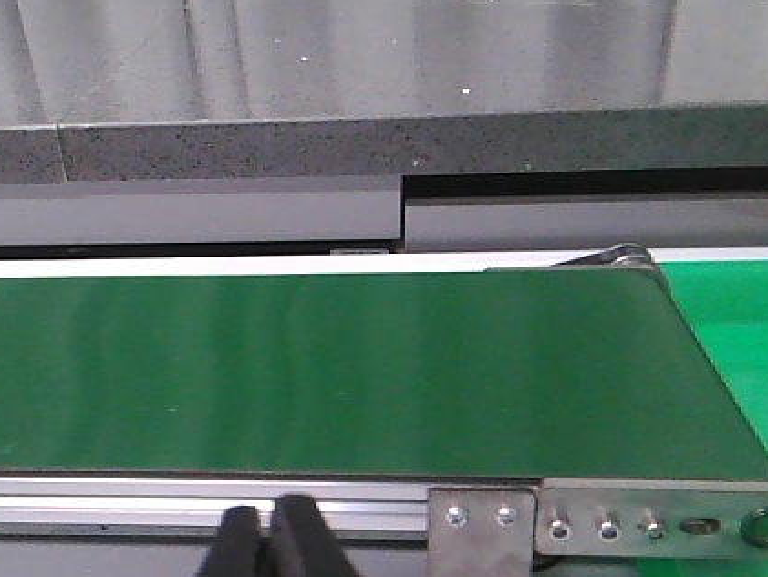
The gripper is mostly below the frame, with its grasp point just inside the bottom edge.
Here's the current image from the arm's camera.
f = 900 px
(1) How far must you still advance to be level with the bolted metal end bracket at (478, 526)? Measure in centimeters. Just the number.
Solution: 15.2
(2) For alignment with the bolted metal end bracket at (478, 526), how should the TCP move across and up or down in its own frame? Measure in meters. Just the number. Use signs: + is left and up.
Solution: (-0.066, -0.092)
